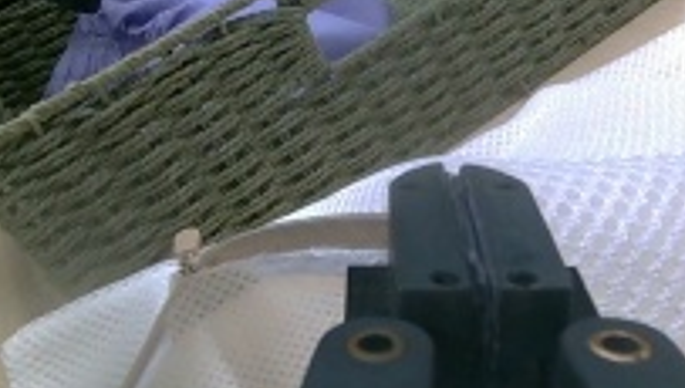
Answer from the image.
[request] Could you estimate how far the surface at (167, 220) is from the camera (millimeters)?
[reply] The depth is 324 millimeters.
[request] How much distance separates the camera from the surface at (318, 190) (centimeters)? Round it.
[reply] Roughly 35 centimeters from the viewpoint.
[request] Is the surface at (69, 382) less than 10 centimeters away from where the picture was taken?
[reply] no
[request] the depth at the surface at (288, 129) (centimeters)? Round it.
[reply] Roughly 33 centimeters from the viewpoint.
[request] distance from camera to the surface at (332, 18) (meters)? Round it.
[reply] Looks like 0.35 meters.
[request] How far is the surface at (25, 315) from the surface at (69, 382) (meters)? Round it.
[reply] They're about 0.24 meters apart.
